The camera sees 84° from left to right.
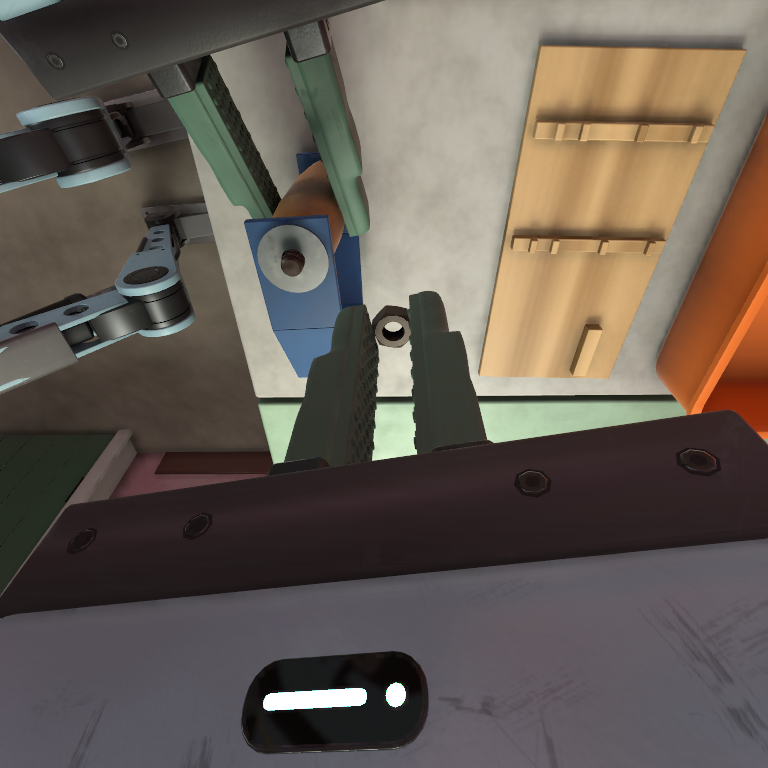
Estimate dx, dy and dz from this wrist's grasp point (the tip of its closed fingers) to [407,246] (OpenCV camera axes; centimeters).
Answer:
(1.2, -6.7, 12.3)

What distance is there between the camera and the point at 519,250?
26.3 cm

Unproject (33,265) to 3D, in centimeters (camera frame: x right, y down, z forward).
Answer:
(-92.0, -31.1, 112.5)

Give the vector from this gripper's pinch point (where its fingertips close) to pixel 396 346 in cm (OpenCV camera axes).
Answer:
(0.1, 0.8, 0.0)

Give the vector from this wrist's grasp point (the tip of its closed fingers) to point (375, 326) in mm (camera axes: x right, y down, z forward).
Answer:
(-6, 2, -5)

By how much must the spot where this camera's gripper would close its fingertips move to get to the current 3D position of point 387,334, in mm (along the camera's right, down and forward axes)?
(-2, 4, 0)

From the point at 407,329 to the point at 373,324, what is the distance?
0.012 m

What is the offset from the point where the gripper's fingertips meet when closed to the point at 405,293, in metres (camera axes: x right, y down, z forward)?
(0.011, -0.041, 0.143)

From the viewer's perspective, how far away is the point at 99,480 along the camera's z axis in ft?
4.324

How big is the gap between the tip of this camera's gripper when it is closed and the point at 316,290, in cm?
3.7

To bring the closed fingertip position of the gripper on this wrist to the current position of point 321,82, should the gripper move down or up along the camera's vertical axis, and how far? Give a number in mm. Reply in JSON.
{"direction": "up", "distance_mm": 79}

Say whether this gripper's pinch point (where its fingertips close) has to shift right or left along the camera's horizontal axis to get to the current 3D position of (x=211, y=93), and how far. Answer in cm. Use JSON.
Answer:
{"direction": "left", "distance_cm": 6.2}

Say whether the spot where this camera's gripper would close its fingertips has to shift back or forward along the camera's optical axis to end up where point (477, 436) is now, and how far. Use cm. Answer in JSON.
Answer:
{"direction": "back", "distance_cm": 6.6}

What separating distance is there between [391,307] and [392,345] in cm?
1.3

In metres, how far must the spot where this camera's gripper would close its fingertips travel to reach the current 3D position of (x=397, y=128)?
0.144

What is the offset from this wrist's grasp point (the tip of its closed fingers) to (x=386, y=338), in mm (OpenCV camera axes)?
(-2, 5, -2)

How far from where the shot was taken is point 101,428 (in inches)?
58.50

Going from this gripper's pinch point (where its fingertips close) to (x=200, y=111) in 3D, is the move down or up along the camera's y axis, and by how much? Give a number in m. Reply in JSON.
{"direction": "up", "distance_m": 0.073}

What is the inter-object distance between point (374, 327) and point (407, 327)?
1.1cm

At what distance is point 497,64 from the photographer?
0.216 m
